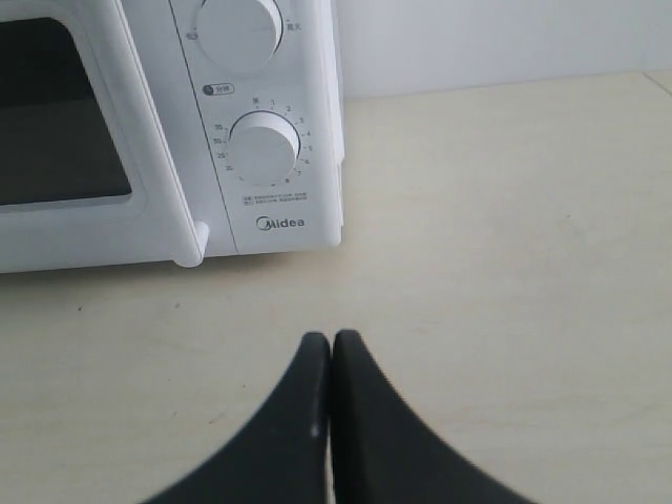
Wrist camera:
[INFO] real distance pixel (647, 303) to pixel (269, 391) (meters): 0.253
[INFO] pixel (647, 303) observed depth (meters): 0.345
[INFO] pixel (271, 420)–pixel (224, 314) distance (meters): 0.309
[INFO] nearest to cam (pixel (628, 126)|pixel (224, 314)): pixel (224, 314)
[INFO] camera-to-pixel (343, 288) distance (meters): 0.388
[INFO] more remote of pixel (504, 21) and pixel (269, 391): pixel (504, 21)
[INFO] estimated depth of pixel (271, 420) (meters): 0.079
[INFO] range pixel (343, 288) to pixel (504, 21) (meters): 0.411
